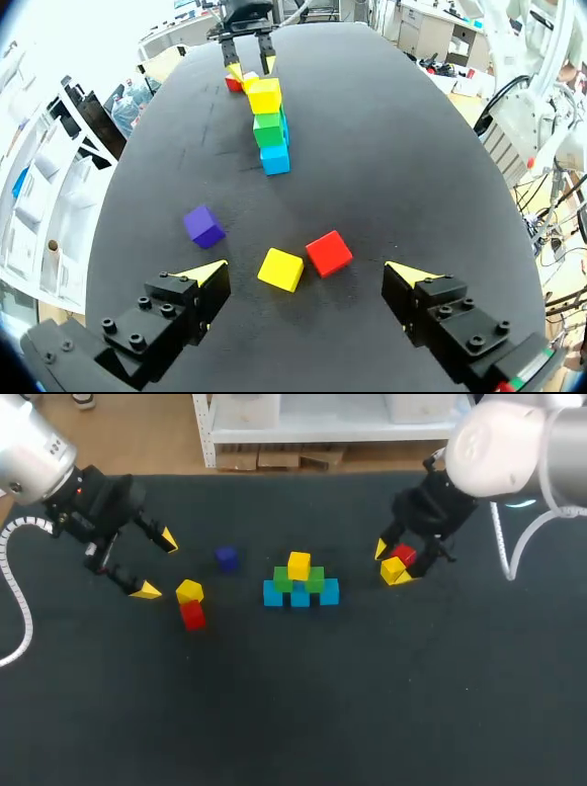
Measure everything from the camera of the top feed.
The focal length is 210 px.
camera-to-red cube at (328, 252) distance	7 inches.
